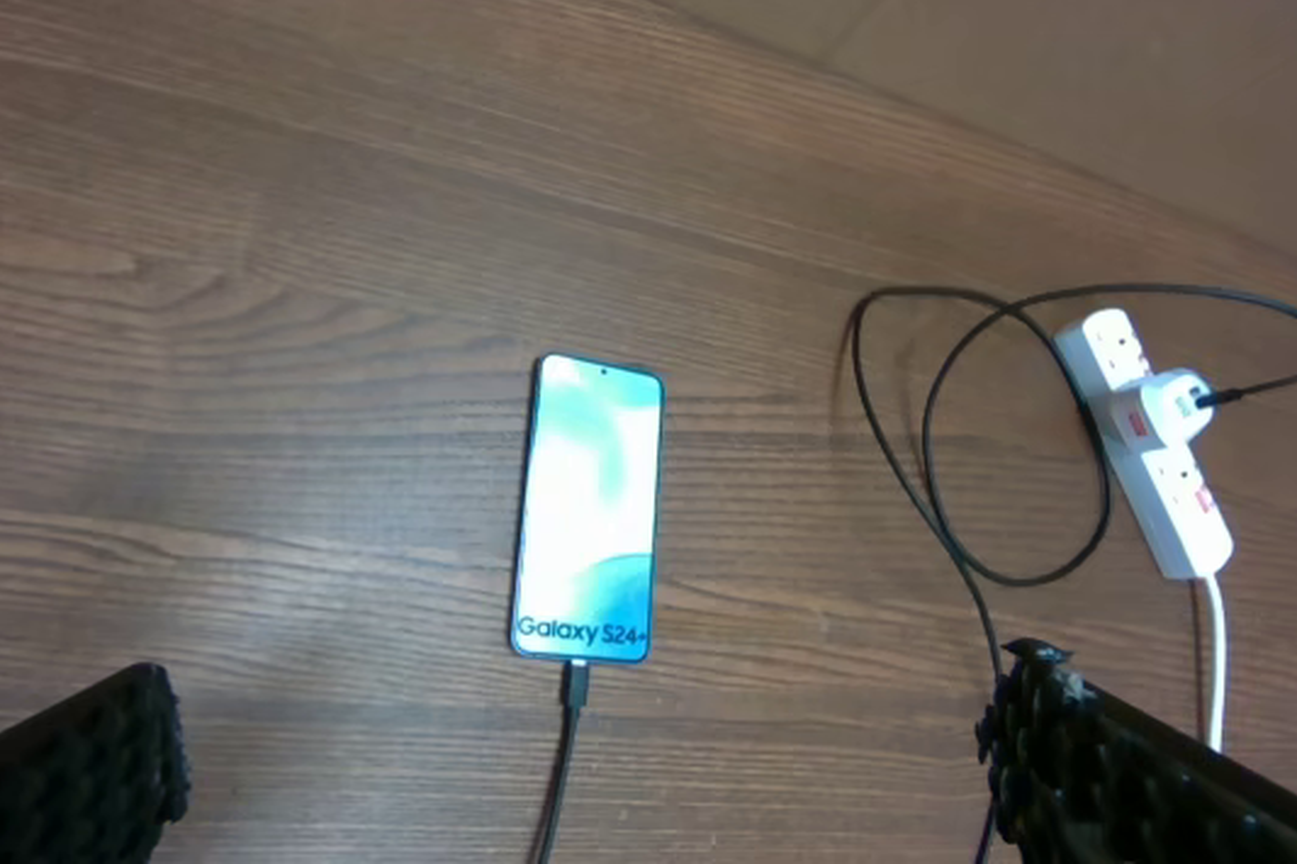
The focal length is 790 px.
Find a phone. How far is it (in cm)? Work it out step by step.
Pixel: (594, 436)
Opposite edges: (579, 657), (596, 361)
Size in the image = sqrt((596 - 579)**2 + (657 - 361)**2) = 296 px
Real size ~ 15.8 cm
Distance = focal length * real size / size in the image = 790 * 15.8 / 296 = 42.2 cm
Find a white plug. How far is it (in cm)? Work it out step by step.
Pixel: (1135, 400)
Opposite edges: (1107, 310), (1222, 565)
Size in the image = sqrt((1222 - 1107)**2 + (565 - 310)**2) = 280 px
Real size ~ 20.6 cm
Distance = focal length * real size / size in the image = 790 * 20.6 / 280 = 58.1 cm
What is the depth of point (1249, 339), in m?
0.708
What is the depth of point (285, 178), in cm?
40.5
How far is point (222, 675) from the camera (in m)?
0.344
